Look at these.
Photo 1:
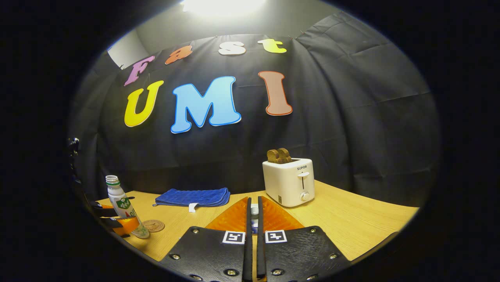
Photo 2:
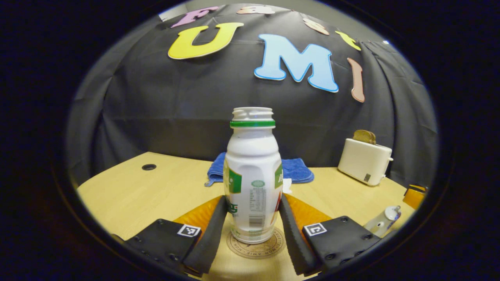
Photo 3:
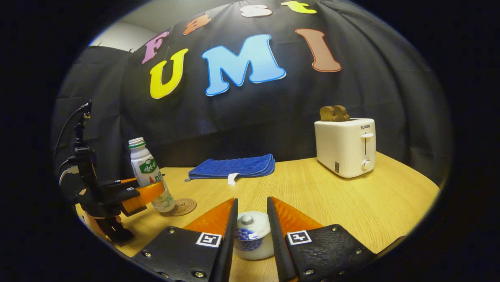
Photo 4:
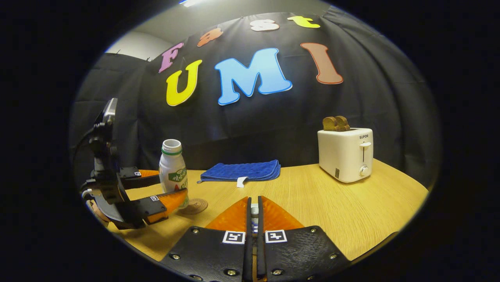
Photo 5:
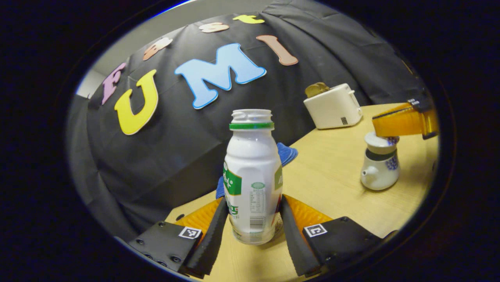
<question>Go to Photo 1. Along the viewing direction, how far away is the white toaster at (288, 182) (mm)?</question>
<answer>Roughly 315 mm from the viewpoint.</answer>
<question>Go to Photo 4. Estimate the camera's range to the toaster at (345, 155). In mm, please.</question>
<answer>Estimated at 244 mm.</answer>
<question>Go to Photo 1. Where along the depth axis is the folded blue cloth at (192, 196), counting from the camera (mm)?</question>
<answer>Roughly 476 mm.</answer>
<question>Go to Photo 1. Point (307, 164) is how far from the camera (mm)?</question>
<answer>The camera is 319 mm from point (307, 164).</answer>
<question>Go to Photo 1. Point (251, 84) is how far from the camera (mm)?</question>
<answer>Approximately 615 mm.</answer>
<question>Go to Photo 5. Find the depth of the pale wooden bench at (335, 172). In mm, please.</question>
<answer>Depth: 236 mm.</answer>
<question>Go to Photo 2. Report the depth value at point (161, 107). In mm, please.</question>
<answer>410 mm.</answer>
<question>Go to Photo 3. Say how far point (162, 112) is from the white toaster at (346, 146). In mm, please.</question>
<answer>The distance is about 755 mm.</answer>
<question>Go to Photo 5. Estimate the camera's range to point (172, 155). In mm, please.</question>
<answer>475 mm.</answer>
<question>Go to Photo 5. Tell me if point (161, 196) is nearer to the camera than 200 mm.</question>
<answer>nope</answer>
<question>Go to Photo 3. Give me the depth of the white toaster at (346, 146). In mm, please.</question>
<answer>Roughly 248 mm from the viewpoint.</answer>
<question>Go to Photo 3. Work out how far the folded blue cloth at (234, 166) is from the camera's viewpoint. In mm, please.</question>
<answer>Roughly 518 mm from the viewpoint.</answer>
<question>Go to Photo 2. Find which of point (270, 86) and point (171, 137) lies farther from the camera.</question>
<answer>Point (171, 137) lies farther out.</answer>
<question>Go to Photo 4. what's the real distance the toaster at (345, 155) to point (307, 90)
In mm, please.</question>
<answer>The distance is about 389 mm.</answer>
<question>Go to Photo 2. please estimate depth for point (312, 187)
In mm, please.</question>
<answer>Maybe 324 mm.</answer>
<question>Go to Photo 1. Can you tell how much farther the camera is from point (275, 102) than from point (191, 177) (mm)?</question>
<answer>83 mm more distance.</answer>
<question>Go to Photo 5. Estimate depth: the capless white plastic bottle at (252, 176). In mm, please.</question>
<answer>The depth is 91 mm.</answer>
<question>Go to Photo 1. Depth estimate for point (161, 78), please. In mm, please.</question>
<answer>I'd say 502 mm.</answer>
